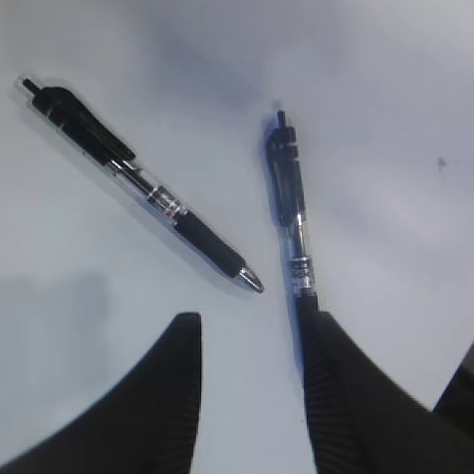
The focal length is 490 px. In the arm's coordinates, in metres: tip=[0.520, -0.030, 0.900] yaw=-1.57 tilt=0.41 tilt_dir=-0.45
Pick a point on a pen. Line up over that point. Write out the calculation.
Pen: at (58, 105)
Spot straight below the gripper: (203, 281)
Offset right in the image: about -0.067 m
Offset up in the image: about 0.082 m
Image right, in the arm's axes = (cos(yaw), sin(yaw)) = (cos(-1.57), sin(-1.57)) = (0.001, -1.000)
Image up, in the arm's axes = (-sin(yaw), cos(yaw)) = (1.000, 0.001)
Move = offset right * image right + offset up * image up = -0.067 * (0.001, -1.000) + 0.082 * (1.000, 0.001) = (0.082, 0.067) m
New position = tip + move = (0.520, -0.030) + (0.082, 0.067) = (0.602, 0.037) m
Length of the move = sqrt(0.082^2 + 0.067^2) = 0.106 m
Lined up before moving (within 0.02 m)? 0.106 >= 0.02, so no
